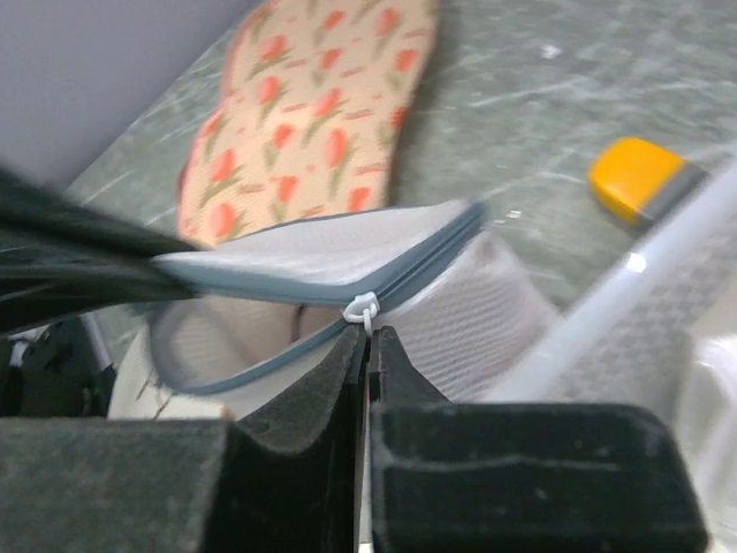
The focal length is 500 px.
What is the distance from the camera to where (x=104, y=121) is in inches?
22.30

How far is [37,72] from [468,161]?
440mm

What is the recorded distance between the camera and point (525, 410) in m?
0.034

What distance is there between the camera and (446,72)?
1.304 ft

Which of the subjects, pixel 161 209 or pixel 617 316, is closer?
pixel 617 316

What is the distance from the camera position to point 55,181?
0.584m

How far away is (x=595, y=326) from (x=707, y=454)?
72 mm

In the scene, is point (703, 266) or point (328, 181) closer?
point (703, 266)

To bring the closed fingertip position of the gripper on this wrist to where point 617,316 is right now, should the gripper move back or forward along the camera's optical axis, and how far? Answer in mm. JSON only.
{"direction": "forward", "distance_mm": 36}

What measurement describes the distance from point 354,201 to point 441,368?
19.6 centimetres

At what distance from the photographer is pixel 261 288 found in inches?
6.17

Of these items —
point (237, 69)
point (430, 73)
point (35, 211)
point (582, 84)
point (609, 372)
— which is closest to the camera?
point (35, 211)

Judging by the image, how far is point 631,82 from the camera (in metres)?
0.326

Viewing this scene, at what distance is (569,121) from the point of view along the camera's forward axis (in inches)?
13.23

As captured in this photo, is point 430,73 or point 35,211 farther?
point 430,73

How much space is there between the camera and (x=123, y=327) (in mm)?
452

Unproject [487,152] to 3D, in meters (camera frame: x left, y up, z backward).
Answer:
(-0.086, 0.089, -0.355)

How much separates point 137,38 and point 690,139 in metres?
0.524

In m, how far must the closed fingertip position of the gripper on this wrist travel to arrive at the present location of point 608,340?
0.102

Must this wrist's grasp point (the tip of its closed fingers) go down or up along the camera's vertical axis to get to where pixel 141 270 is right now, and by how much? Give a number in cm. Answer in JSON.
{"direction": "up", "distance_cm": 2.0}

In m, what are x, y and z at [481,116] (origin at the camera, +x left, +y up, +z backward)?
(-0.085, 0.119, -0.368)

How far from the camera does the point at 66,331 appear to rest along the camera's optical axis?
470 millimetres

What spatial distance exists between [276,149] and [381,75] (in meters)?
0.101

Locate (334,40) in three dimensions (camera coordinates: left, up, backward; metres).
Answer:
(0.028, 0.199, -0.422)

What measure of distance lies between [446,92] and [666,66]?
0.505ft

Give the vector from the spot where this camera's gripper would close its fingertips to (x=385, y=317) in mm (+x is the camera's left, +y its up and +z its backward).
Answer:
(-4, 5, -3)

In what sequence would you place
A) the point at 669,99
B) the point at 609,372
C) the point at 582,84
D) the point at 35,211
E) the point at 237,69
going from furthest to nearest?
the point at 237,69 → the point at 582,84 → the point at 669,99 → the point at 609,372 → the point at 35,211
